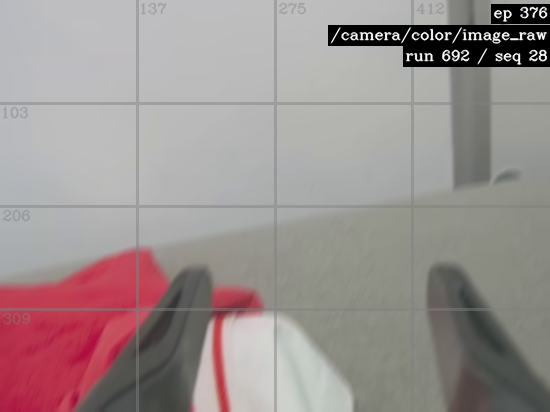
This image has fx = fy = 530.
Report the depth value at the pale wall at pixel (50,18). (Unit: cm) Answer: 47.7cm
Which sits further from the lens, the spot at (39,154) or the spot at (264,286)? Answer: The spot at (39,154)
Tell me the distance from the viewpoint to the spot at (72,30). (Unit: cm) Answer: 48.2cm
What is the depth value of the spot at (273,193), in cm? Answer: 56.1cm
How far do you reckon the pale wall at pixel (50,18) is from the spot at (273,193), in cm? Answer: 26.6cm
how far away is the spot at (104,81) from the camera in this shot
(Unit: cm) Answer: 50.3cm
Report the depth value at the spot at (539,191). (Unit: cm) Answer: 38.5cm
